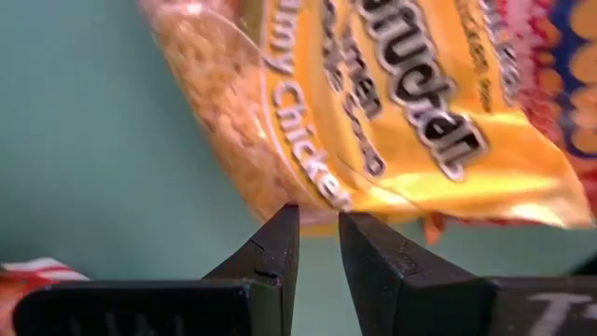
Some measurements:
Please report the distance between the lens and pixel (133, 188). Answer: 0.155 metres
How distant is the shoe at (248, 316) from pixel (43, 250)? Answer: No shoe visible
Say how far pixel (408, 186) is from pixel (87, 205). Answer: 0.159 metres
